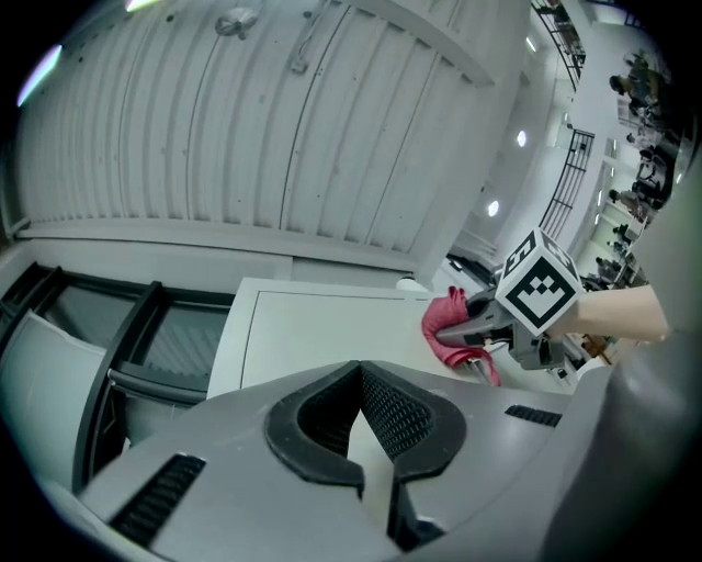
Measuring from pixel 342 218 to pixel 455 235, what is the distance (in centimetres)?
98.9

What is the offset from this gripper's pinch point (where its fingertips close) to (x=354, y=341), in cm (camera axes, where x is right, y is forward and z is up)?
(-0.8, 9.3, -2.5)

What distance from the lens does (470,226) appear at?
4.244 m

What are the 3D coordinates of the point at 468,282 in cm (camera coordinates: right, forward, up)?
(152.3, 196.5, -3.4)

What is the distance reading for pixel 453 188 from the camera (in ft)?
3.733

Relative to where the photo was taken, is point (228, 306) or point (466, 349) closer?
point (466, 349)

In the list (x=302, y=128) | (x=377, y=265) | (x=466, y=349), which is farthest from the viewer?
(x=377, y=265)

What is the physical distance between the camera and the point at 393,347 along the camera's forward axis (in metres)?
0.213

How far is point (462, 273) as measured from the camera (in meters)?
2.156

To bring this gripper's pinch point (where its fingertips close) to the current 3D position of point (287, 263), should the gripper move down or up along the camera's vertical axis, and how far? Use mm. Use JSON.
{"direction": "up", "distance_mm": 159}

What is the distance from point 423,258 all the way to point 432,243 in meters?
0.166

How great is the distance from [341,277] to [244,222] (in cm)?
83.8

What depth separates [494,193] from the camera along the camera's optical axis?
3735 mm

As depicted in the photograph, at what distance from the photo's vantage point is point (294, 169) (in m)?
0.951

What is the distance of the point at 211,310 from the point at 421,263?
1.790m

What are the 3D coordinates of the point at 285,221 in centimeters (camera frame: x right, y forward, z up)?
(-51.0, 114.6, 43.8)

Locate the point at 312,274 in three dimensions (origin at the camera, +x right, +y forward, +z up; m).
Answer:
(-0.280, 1.077, 0.034)

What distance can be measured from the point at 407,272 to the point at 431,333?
4.540 ft

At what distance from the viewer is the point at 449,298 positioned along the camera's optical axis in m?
0.229

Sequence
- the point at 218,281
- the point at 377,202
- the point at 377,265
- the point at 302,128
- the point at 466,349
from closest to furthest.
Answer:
the point at 466,349 < the point at 302,128 < the point at 218,281 < the point at 377,202 < the point at 377,265

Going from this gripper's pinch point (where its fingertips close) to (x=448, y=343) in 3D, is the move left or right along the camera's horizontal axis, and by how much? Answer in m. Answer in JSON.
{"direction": "right", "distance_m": 0.125}

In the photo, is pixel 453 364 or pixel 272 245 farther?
pixel 272 245

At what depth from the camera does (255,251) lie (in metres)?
1.033

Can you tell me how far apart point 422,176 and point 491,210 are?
4.882 metres

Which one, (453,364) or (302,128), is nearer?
(453,364)

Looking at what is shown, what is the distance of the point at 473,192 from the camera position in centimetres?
109.0

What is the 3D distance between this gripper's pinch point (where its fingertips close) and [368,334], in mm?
112
